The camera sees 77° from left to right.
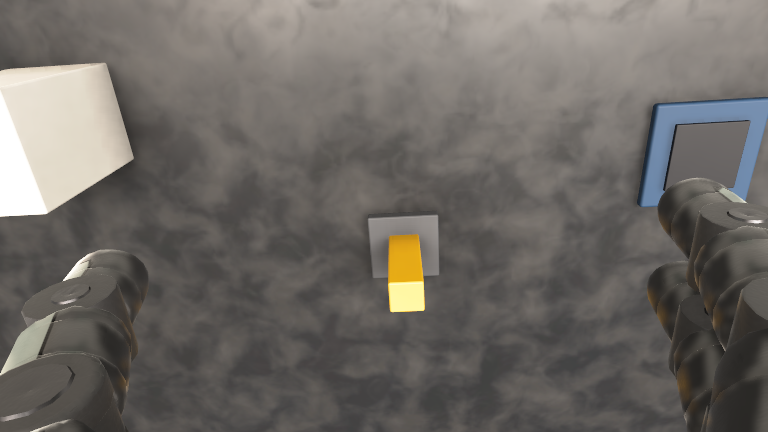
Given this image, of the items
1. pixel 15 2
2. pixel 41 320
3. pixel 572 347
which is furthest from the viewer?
pixel 572 347

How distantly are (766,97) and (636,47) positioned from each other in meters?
0.127

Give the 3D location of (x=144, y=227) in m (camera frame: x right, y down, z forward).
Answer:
(-0.247, 0.012, 0.495)

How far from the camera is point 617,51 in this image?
1.365 ft

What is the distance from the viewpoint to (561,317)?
53.3 cm

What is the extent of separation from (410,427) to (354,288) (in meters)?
0.217

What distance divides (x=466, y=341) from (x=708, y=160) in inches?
11.86

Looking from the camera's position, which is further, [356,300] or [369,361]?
[369,361]

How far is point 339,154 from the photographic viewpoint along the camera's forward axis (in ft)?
1.505

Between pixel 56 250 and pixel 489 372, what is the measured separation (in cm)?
49.7

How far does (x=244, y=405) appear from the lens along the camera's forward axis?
1.954 feet

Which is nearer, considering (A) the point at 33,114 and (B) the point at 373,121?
(A) the point at 33,114

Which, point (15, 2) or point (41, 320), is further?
point (15, 2)

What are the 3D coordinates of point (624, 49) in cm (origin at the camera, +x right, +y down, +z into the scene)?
(20.8, -14.4, 41.5)

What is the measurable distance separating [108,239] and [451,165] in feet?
1.187

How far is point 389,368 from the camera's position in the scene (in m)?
0.567

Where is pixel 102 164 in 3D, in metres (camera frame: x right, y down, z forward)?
(-0.242, -0.044, 0.413)

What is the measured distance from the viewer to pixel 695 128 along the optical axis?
0.429 metres

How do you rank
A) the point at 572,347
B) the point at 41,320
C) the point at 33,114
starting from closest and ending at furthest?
the point at 41,320, the point at 33,114, the point at 572,347

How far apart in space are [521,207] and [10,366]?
44.4cm

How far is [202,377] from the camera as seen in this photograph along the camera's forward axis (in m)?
0.578

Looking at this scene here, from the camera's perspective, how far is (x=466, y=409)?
59.2 centimetres

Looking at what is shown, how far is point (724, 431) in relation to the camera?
0.175ft
